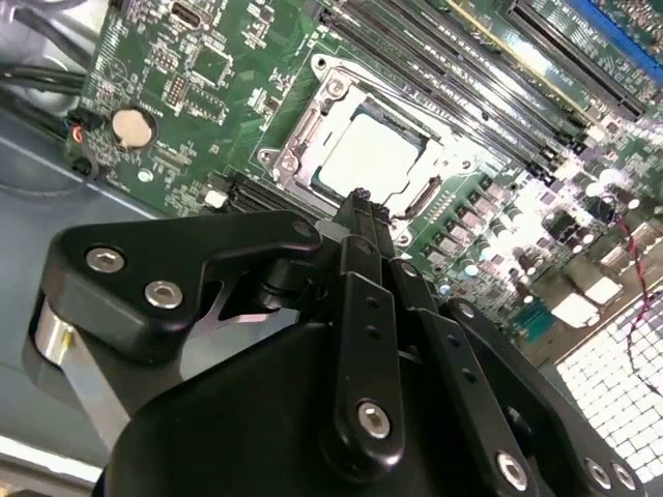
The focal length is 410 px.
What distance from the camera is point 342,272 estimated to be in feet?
0.336

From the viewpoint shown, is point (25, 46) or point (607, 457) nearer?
point (607, 457)

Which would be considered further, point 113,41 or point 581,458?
point 113,41

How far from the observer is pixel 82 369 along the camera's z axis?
0.070 m

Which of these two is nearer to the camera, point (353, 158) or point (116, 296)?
point (116, 296)

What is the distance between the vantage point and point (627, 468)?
0.082m

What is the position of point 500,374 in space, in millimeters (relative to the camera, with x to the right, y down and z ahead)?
(42, 32, 101)

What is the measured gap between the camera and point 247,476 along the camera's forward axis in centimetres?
5.4

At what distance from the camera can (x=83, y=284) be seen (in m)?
0.066

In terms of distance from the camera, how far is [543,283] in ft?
0.846

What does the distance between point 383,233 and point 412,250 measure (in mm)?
115

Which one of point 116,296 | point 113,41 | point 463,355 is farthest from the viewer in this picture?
point 113,41

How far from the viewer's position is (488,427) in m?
0.071

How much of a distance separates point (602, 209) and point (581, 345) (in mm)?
81

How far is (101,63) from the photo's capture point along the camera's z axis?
7.93 inches

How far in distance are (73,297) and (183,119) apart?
0.169 m

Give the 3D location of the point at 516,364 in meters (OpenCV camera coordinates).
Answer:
(0.047, 0.030, 0.102)

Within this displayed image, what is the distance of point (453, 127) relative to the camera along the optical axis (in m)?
0.213

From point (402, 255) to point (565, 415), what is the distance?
168 millimetres

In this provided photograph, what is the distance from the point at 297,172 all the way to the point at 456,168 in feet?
0.282

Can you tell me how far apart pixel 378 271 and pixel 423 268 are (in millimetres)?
155

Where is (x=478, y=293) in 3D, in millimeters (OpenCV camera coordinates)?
(97, 31, 268)

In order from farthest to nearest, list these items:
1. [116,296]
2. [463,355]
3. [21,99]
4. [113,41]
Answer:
[21,99]
[113,41]
[463,355]
[116,296]
